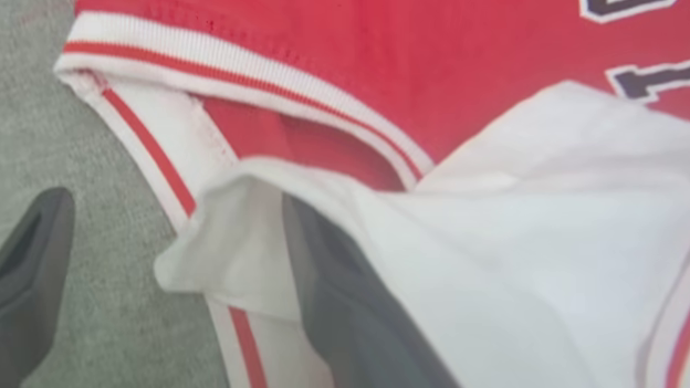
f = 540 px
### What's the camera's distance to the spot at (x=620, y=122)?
~16 cm

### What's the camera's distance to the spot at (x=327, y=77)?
~15 cm

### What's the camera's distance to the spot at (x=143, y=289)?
~13 cm

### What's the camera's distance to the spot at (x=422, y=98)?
~16 cm

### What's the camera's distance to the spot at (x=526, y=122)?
~16 cm

